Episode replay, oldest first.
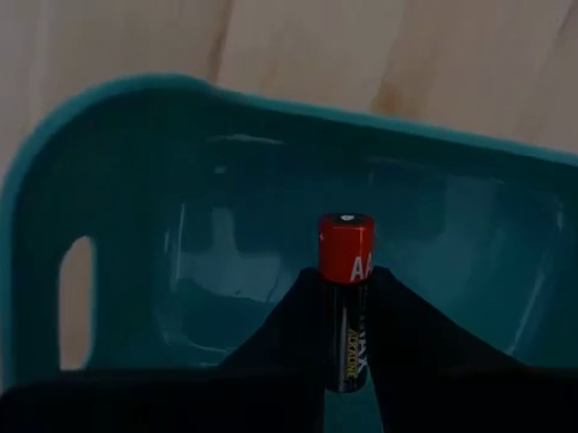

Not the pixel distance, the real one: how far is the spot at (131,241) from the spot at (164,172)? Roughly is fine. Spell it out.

two centimetres

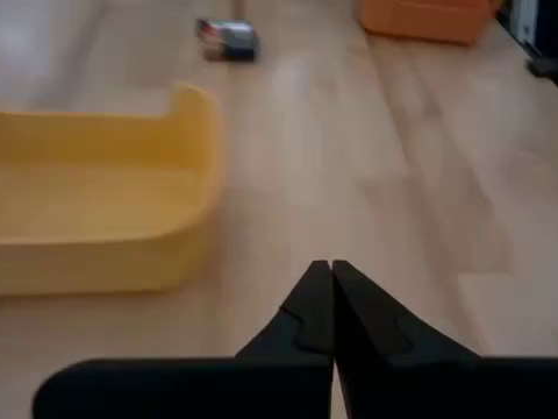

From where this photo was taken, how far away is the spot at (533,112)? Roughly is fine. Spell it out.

thirty-four centimetres

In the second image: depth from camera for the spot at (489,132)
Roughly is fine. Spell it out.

thirty-one centimetres

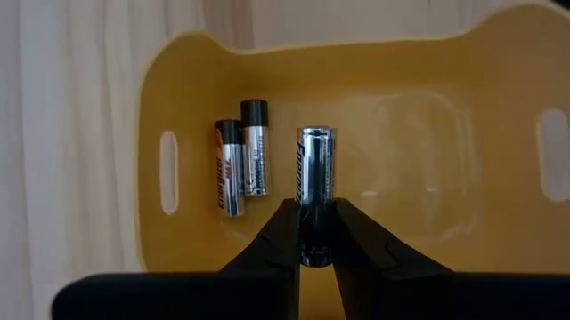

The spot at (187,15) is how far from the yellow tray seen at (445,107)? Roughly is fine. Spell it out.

fifteen centimetres

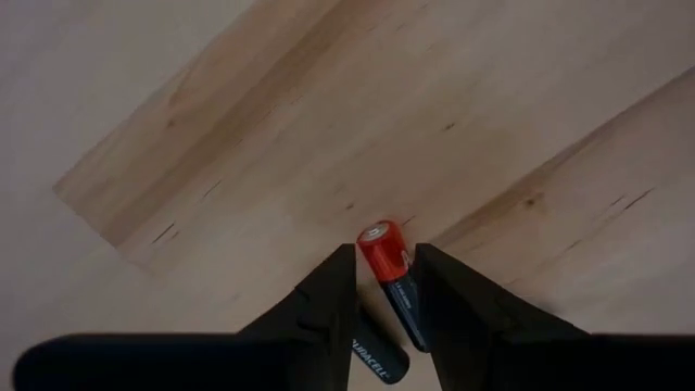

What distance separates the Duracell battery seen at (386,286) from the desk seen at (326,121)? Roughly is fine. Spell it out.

six centimetres

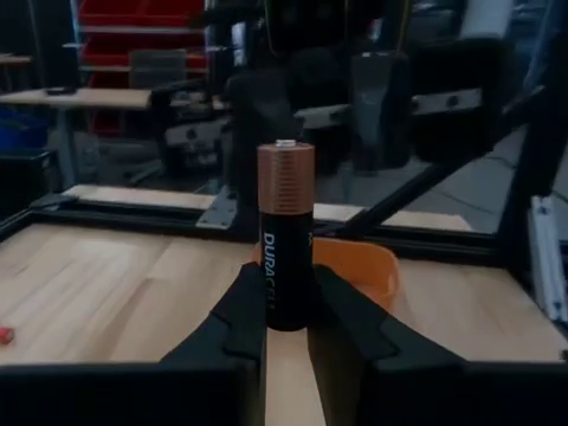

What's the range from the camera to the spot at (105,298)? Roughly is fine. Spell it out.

forty-three centimetres

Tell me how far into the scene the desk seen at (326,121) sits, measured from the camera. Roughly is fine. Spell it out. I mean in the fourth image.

eleven centimetres

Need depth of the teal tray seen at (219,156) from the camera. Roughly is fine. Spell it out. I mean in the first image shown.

twelve centimetres

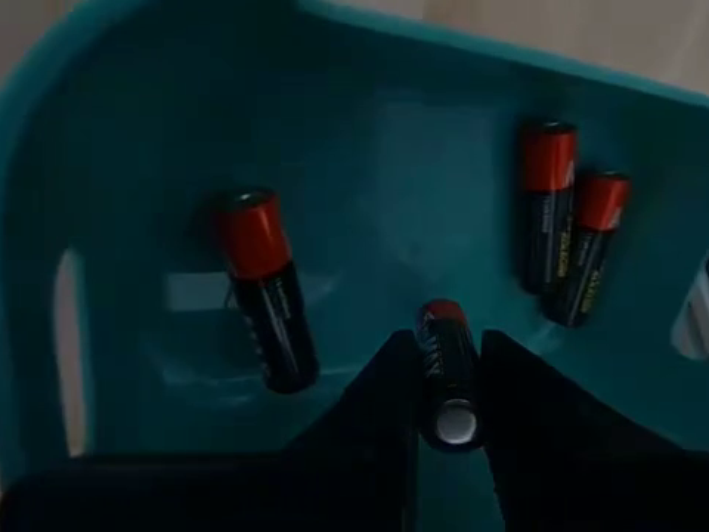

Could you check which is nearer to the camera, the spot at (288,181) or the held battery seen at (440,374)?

the held battery seen at (440,374)

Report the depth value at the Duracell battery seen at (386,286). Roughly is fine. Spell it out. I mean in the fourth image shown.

twelve centimetres

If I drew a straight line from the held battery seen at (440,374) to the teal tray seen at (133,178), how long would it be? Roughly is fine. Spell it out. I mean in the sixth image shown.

seven centimetres

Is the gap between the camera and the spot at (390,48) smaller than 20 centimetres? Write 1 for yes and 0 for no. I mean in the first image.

1

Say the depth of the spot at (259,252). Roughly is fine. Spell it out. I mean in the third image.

seven centimetres

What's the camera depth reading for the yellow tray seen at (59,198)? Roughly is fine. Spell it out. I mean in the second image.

twenty-two centimetres

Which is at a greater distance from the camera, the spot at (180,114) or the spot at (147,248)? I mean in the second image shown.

the spot at (180,114)

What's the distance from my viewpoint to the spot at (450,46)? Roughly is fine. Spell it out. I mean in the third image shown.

twelve centimetres

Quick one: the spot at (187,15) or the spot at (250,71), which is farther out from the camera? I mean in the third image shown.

the spot at (187,15)

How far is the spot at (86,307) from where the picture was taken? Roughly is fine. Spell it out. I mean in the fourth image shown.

thirteen centimetres

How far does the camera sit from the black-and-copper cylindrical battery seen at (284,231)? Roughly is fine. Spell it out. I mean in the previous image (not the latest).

nine centimetres

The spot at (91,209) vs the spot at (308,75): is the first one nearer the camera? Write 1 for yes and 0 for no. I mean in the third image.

0

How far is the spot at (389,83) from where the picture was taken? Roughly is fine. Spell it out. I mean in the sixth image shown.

eleven centimetres

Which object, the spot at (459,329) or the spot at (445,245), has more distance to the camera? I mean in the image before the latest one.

the spot at (445,245)

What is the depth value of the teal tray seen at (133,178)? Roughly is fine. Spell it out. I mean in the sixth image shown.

ten centimetres

